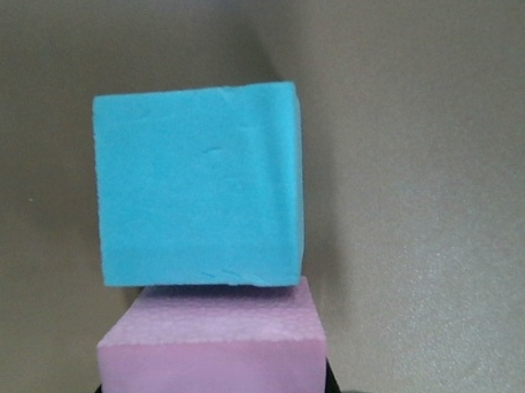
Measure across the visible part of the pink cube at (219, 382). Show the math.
Real span: about 5.7 cm
Edges: (101, 390), (326, 375)
Span in the image = sqrt((326 - 101)^2 + (390 - 375)^2) = 225 px
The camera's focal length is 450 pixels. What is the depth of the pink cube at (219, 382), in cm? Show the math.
Distance = focal length * real span / span in the image = 450 * 5.7 / 225 = 11.4 cm
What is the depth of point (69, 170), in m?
0.198
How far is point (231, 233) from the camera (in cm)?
12.9
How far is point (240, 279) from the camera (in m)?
0.129
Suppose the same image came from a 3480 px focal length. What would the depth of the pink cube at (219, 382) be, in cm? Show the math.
Distance = focal length * real span / span in the image = 3480 * 5.7 / 225 = 88.2 cm
